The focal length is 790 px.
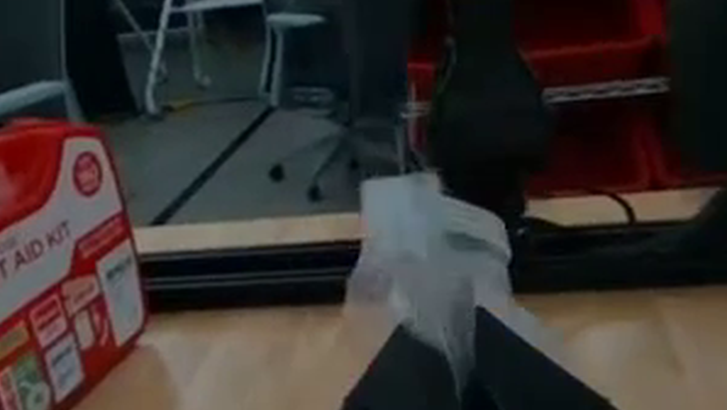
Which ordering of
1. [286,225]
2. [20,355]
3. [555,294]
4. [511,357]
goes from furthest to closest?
[286,225]
[555,294]
[20,355]
[511,357]

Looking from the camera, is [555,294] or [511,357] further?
[555,294]

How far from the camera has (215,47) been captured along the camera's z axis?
14.689 ft

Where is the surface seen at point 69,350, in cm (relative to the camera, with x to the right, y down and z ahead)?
(-18.3, 9.1, 49.8)

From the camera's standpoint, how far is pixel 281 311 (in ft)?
1.953

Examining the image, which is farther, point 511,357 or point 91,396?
point 91,396

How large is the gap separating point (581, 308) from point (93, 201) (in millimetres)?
332

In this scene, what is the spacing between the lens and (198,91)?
4266 mm

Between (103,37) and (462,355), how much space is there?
4.013 metres

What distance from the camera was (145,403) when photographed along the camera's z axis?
501 mm

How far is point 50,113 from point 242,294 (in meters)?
1.388

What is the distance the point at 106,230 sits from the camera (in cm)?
53.2

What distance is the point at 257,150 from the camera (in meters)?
3.602

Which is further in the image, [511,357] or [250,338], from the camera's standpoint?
[250,338]

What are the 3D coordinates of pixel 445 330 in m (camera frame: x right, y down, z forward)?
(0.010, 0.015, 0.096)

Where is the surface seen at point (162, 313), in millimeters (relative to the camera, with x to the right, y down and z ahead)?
(-156, 84, 619)

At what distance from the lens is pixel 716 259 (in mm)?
533

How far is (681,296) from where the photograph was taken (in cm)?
52.9

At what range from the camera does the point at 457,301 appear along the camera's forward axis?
103 mm

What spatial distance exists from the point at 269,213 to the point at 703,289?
7.816 feet

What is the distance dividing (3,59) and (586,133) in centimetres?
148.3

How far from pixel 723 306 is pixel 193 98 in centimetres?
396.3

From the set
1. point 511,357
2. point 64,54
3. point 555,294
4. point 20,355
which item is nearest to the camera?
point 511,357
